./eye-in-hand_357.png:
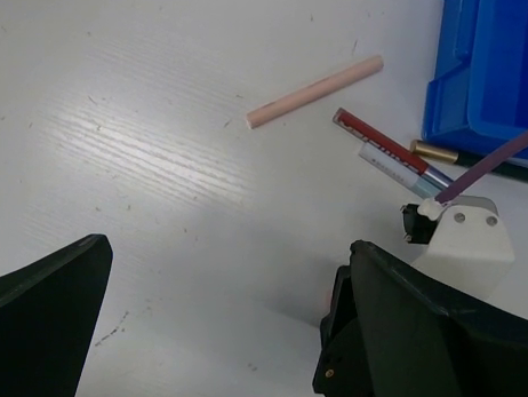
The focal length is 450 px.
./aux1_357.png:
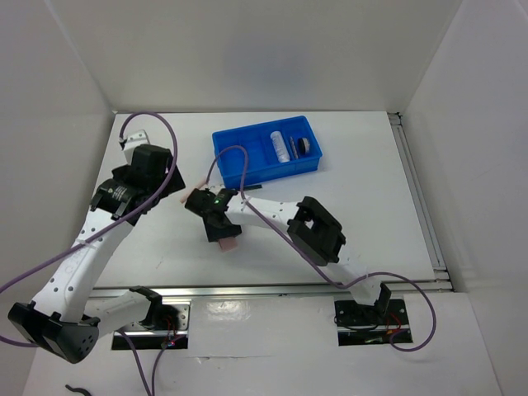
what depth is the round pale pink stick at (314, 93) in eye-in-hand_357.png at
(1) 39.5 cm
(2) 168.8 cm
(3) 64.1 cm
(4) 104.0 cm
1
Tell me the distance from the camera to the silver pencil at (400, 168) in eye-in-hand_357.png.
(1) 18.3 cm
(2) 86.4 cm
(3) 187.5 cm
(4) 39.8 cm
4
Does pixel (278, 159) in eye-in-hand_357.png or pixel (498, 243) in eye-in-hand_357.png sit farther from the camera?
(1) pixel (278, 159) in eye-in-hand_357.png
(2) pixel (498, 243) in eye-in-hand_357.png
1
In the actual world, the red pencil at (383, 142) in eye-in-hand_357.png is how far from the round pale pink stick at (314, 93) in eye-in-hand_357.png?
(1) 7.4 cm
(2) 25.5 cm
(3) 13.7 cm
1
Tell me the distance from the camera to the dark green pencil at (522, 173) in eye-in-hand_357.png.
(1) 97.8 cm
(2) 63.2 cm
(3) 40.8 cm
3
